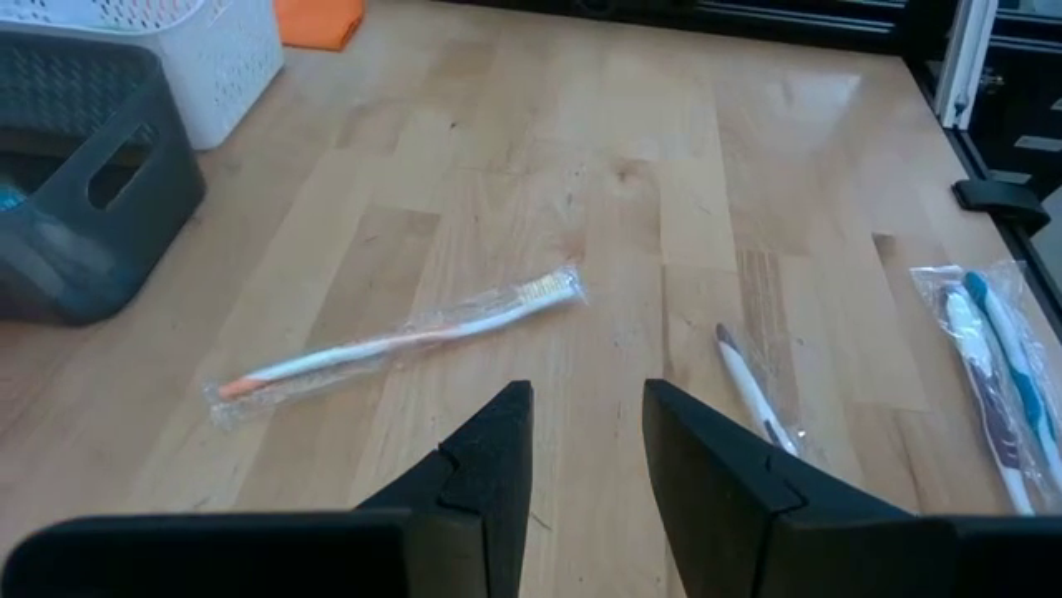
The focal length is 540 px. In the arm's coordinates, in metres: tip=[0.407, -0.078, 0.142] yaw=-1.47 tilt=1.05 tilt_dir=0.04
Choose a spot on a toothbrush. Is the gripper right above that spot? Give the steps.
Toothbrush: pixel (986, 299)
Spot straight below the gripper: (528, 573)
Error right in the image ~ 0.267 m
Error up in the image ~ 0.147 m
Image right, in the arm's axes = (cos(yaw), sin(yaw)) = (cos(-1.47), sin(-1.47)) = (0.101, -0.995)
Image up, in the arm's axes = (-sin(yaw), cos(yaw)) = (0.995, 0.101)
Move = error right * image right + error up * image up = 0.267 * (0.101, -0.995) + 0.147 * (0.995, 0.101) = (0.173, -0.251) m
Target = tip + move = (0.407, -0.078) + (0.173, -0.251) = (0.580, -0.329) m
Distance to move = sqrt(0.173**2 + (-0.251)**2) = 0.305 m
Lined up (within 0.02 m)? 0.305 >= 0.02, so no
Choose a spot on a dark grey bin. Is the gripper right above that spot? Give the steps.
Dark grey bin: pixel (135, 173)
Spot straight below the gripper: (528, 573)
Error right in the image ~ -0.216 m
Error up in the image ~ 0.180 m
Image right, in the arm's axes = (cos(yaw), sin(yaw)) = (cos(-1.47), sin(-1.47)) = (0.101, -0.995)
Image up, in the arm's axes = (-sin(yaw), cos(yaw)) = (0.995, 0.101)
Move = error right * image right + error up * image up = -0.216 * (0.101, -0.995) + 0.180 * (0.995, 0.101) = (0.157, 0.233) m
Target = tip + move = (0.407, -0.078) + (0.157, 0.233) = (0.564, 0.155) m
Distance to move = sqrt(0.157**2 + 0.233**2) = 0.281 m
Lined up (within 0.02 m)? 0.281 >= 0.02, so no
